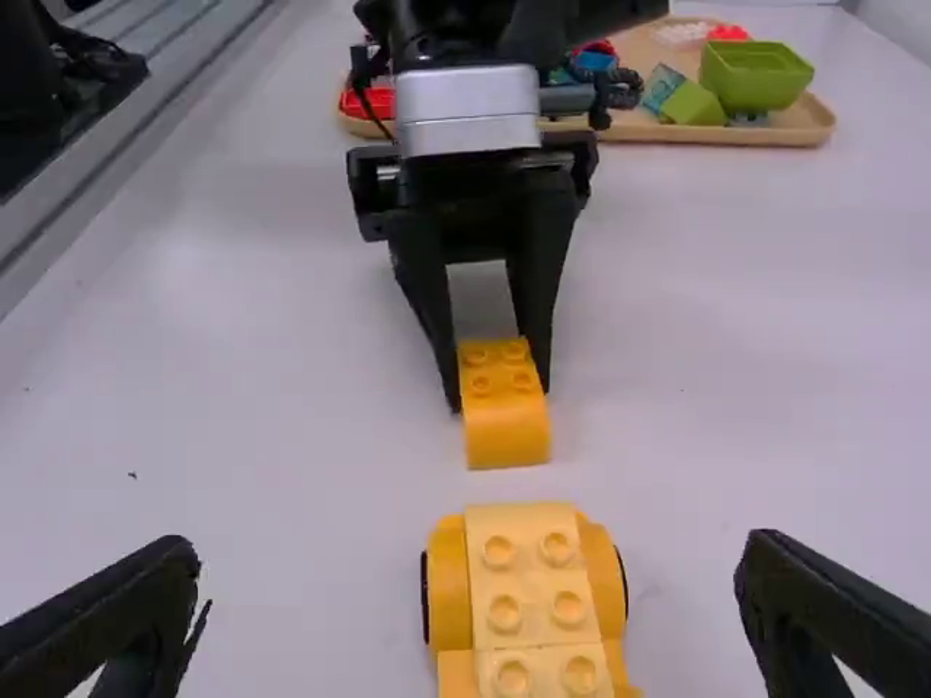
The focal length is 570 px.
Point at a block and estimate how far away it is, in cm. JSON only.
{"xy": [505, 420], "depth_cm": 21.7}
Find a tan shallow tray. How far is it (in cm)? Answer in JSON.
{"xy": [806, 124], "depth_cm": 44.1}
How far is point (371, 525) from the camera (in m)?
0.205
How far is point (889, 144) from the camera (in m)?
0.429
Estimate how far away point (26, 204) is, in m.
0.293
